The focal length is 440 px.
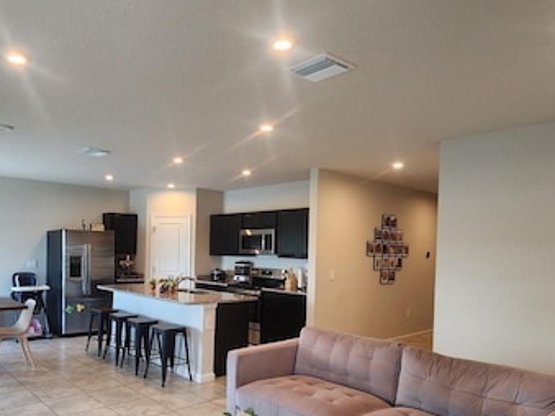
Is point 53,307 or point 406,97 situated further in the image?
point 53,307

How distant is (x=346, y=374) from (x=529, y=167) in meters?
2.40

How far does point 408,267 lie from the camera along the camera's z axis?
26.4ft

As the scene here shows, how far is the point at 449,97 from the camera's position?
3.52 m

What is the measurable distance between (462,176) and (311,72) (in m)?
2.38

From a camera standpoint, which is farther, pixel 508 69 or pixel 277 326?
pixel 277 326

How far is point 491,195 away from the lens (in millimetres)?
4499

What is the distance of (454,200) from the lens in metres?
4.69

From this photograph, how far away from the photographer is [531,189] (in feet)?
14.2

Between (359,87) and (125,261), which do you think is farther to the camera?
(125,261)

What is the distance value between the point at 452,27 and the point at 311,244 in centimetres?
398

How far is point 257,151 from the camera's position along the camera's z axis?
5.14m

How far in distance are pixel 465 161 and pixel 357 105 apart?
5.14 feet

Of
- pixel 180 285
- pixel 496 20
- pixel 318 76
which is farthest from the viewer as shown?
pixel 180 285

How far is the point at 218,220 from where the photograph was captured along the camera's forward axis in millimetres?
8030

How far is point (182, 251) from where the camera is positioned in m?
7.95

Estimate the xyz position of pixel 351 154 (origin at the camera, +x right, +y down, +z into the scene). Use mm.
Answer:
(768, -569, 5415)

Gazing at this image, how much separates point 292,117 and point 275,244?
3485mm

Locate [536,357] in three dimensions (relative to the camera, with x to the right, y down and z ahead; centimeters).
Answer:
(212, 131, 414)

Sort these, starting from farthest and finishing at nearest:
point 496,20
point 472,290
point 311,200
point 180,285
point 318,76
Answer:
point 180,285, point 311,200, point 472,290, point 318,76, point 496,20

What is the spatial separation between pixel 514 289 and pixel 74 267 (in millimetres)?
5891

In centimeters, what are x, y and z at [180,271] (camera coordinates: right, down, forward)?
(-182, 118, 789)

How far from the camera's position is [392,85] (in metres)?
3.24
